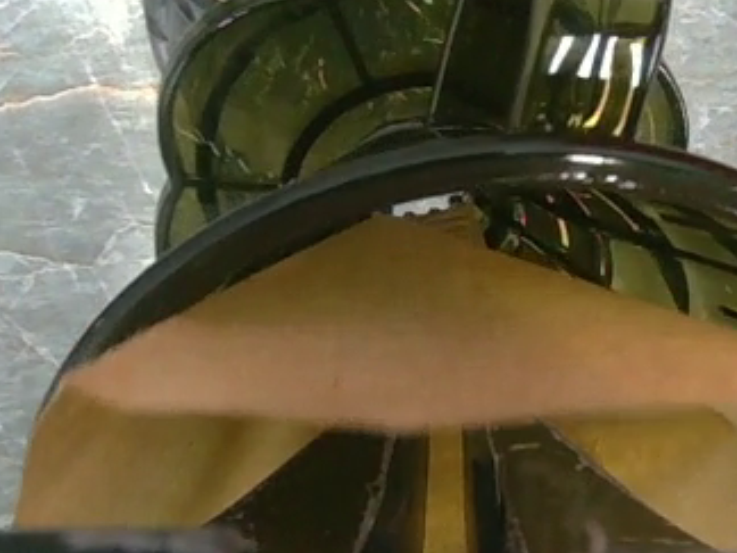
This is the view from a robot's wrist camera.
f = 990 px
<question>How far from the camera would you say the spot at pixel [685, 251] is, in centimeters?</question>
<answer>12.5 centimeters</answer>
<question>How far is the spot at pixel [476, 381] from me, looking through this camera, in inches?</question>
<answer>3.6 inches</answer>
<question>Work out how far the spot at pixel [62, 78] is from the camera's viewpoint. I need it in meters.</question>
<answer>0.265 meters</answer>
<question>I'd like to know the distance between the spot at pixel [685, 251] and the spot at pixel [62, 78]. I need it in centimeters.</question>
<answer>19.1 centimeters</answer>
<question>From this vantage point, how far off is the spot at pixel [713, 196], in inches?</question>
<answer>3.6 inches</answer>
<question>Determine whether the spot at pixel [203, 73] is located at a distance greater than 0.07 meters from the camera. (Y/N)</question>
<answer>Y</answer>
